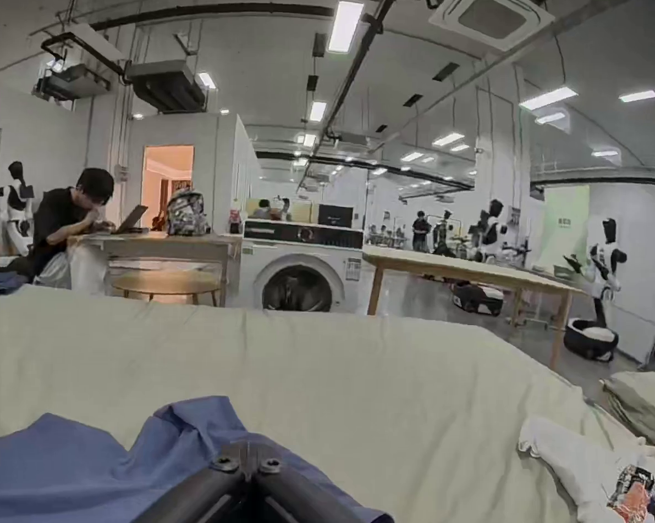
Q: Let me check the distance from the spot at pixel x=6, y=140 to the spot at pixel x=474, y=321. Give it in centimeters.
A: 738.8 centimeters
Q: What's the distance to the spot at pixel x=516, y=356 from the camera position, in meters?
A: 0.827 meters
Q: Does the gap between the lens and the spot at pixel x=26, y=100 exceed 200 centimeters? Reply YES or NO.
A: YES
